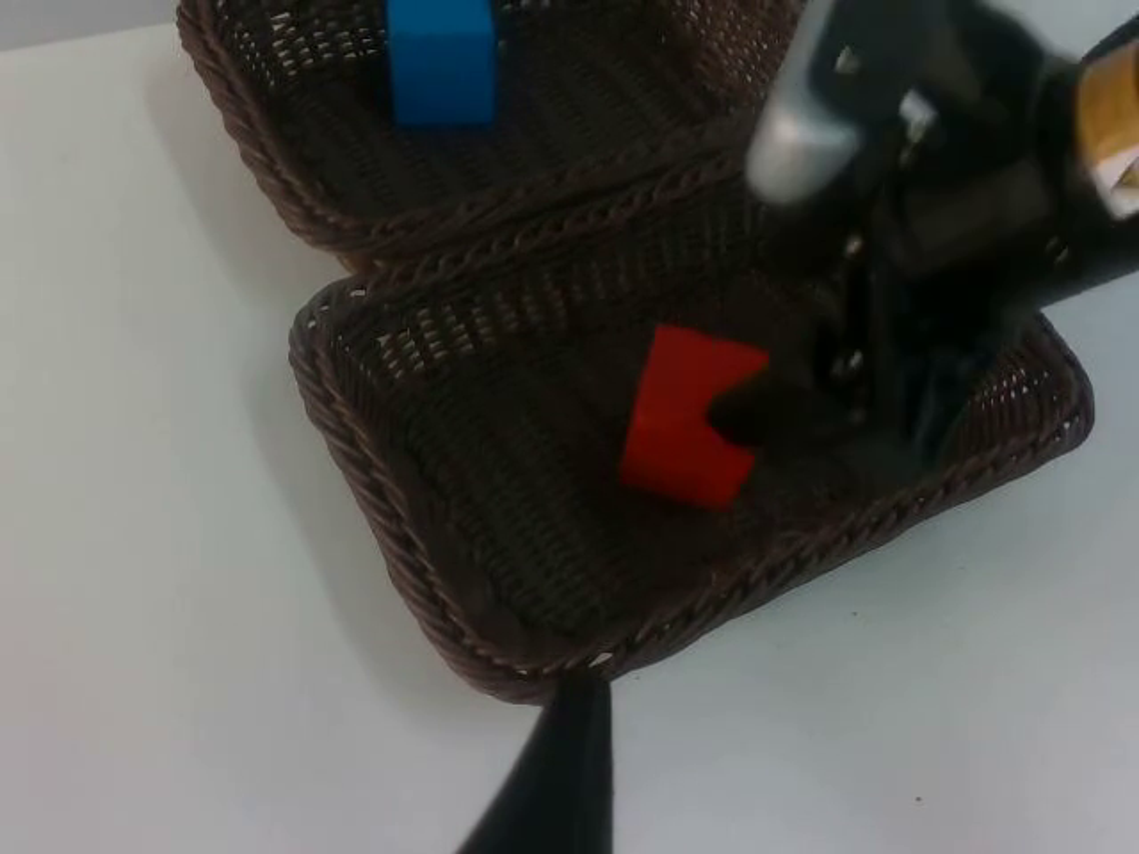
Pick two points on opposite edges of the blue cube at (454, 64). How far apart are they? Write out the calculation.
Real size ≈ 5.1 cm
Opposite edges: (388, 64), (495, 64)
Apparent size = 495 − 388 = 107 px
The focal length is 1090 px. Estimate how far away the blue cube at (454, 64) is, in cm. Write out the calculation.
Depth = focal length × real size ÷ apparent size = 1090 × 5.1 ÷ 107 = 52.0 cm
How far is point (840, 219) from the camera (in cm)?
29.3
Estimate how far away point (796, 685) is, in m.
0.436
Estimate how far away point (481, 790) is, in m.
0.401
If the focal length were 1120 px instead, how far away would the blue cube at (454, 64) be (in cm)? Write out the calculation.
Depth = focal length × real size ÷ apparent size = 1120 × 5.1 ÷ 107 = 53.4 cm
